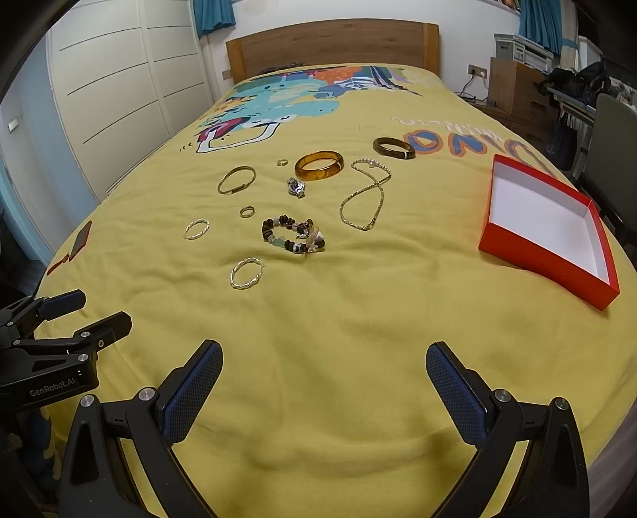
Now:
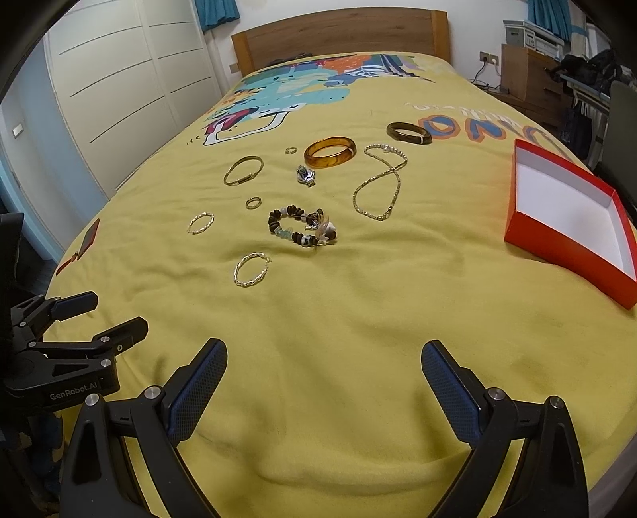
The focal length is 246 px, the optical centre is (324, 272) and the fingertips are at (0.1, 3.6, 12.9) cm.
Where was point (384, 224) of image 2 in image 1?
[368, 234]
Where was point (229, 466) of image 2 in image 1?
[227, 459]
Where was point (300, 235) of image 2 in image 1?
[291, 243]
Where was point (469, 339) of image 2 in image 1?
[446, 338]
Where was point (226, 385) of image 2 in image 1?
[227, 381]
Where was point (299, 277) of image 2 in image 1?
[292, 282]
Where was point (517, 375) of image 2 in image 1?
[495, 371]
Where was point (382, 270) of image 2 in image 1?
[367, 276]
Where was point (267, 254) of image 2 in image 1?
[261, 260]
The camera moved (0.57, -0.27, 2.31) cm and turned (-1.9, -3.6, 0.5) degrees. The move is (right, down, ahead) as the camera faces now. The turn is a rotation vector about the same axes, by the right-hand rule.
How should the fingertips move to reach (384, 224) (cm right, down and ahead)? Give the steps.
In image 1: (368, 234)
Lens distortion: small
Without the rotation = (368, 234) rotated by (1.9, 3.6, -0.5) degrees = (384, 225)
Disparity in y = 225 - 224 = 1 px, too small to triangulate
Estimated depth ≈ 22.3 cm
Right of the camera ≈ 5.6 cm
Down from the camera ≈ -4.5 cm
From the fingertips = (right, down, depth) - fingertips = (5.6, -4.5, 22.3) - (0.1, 3.6, 12.9) = (5.5, -8.1, 9.4) cm
If I closed now, would that point be between the fingertips? no
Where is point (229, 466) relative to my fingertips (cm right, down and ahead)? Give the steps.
In image 1: (227, 459)
Lens distortion: too large to triangulate
Estimated depth ≈ 11.6 cm
Right of the camera ≈ -6.3 cm
Down from the camera ≈ 12.9 cm
From the fingertips = (right, down, depth) - fingertips = (-6.3, 12.9, 11.6) - (0.1, 3.6, 12.9) = (-6.4, 9.3, -1.3) cm
If I closed now, would that point be between the fingertips? no
